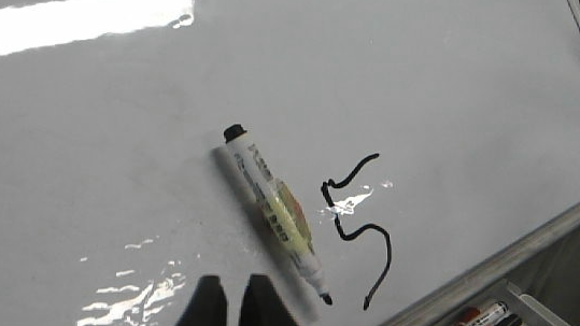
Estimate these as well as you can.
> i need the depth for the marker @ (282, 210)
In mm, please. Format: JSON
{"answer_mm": 324}
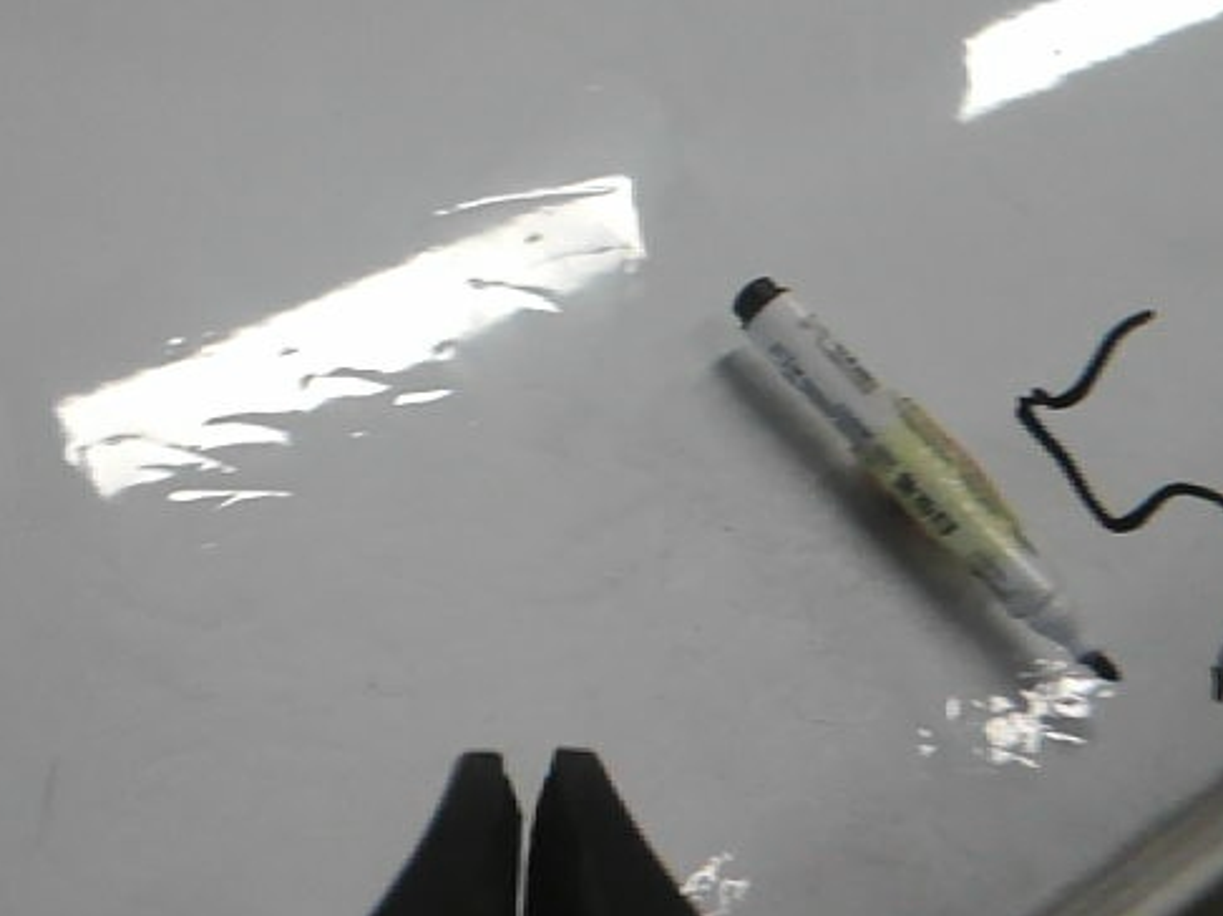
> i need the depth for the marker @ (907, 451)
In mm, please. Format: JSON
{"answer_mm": 304}
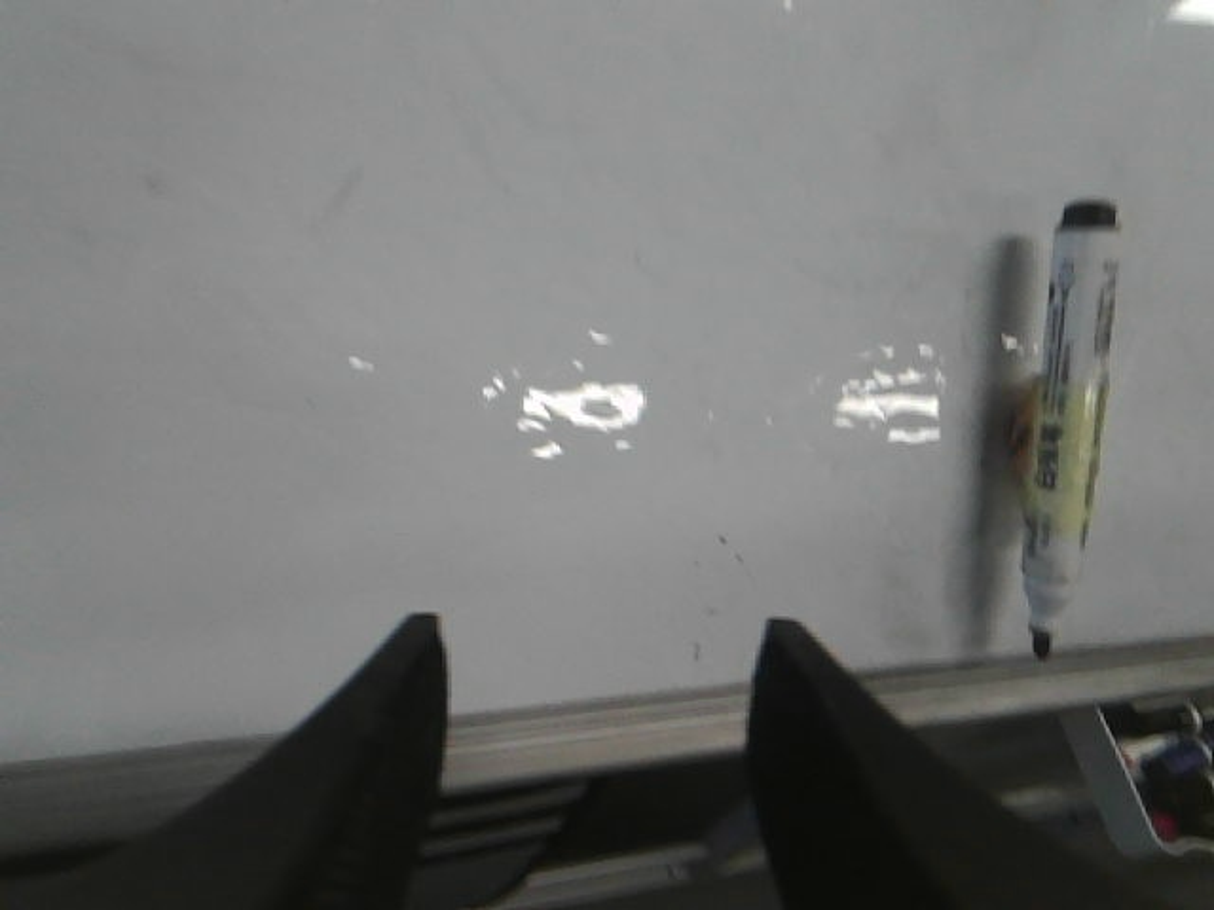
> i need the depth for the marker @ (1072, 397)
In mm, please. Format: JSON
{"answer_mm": 250}
